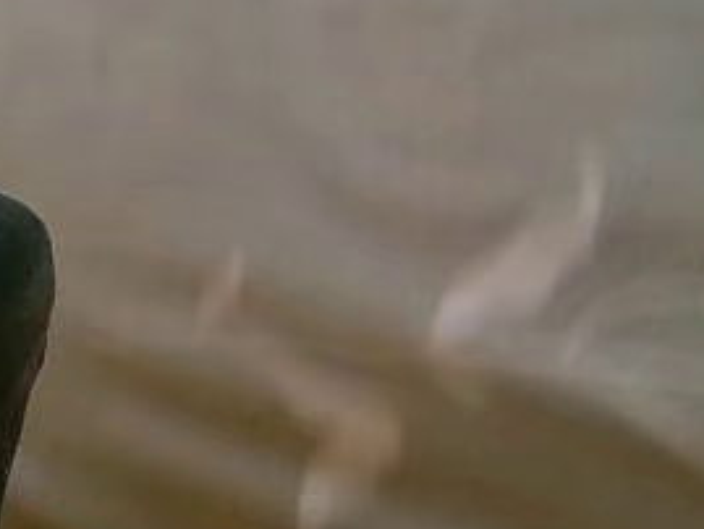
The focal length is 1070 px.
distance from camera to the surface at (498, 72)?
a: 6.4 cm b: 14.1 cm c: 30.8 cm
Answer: c
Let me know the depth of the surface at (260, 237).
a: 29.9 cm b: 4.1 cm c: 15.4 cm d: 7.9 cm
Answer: a
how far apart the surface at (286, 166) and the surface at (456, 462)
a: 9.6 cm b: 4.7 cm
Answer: a
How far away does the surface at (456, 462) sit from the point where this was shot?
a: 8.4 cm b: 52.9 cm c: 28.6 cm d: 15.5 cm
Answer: c
